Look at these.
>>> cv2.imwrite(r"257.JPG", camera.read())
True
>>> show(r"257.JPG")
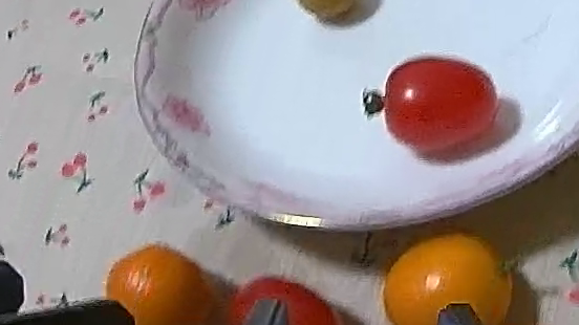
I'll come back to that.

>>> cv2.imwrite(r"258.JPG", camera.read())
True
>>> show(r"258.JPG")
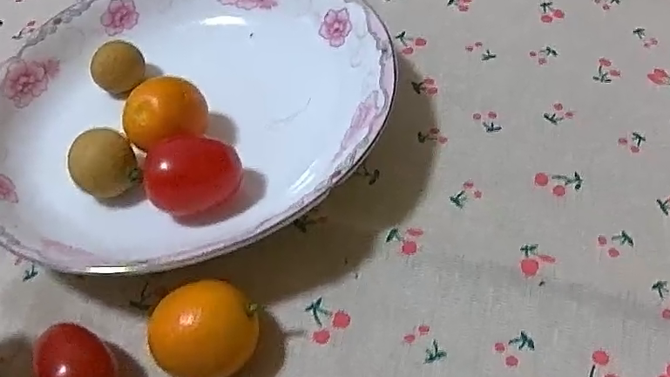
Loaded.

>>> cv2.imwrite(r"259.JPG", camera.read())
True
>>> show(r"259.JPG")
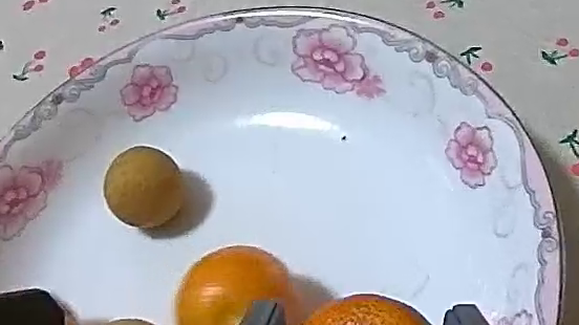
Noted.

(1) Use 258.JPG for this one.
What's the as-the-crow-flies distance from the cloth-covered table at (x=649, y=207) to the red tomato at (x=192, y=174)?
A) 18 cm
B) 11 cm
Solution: A) 18 cm
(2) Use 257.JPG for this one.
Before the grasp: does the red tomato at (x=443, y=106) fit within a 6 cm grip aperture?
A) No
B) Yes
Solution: B) Yes
